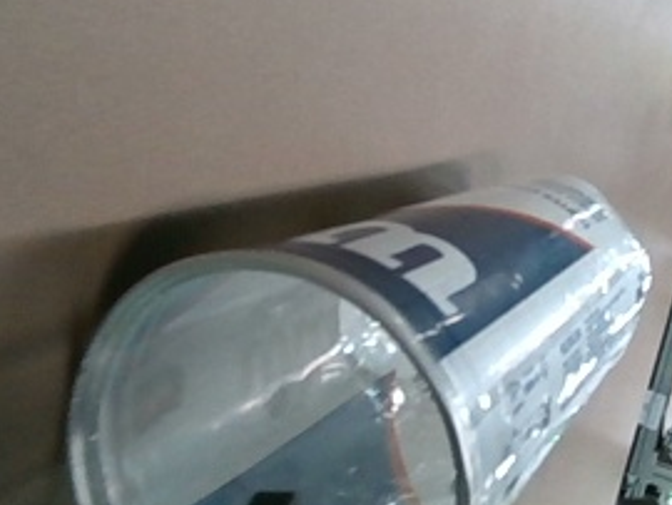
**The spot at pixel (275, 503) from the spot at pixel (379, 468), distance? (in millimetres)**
~69 mm

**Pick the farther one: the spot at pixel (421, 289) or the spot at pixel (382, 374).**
It's the spot at pixel (382, 374).

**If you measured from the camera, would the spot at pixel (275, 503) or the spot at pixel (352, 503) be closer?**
I'd say the spot at pixel (275, 503).

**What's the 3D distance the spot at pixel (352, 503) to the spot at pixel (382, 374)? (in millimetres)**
That's roughly 44 mm.

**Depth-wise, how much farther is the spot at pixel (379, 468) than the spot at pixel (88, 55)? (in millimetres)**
Roughly 67 mm.

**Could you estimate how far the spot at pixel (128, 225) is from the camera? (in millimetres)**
Somewhere near 178 mm.

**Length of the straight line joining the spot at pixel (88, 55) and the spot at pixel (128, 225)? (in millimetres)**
Around 34 mm, point to point.

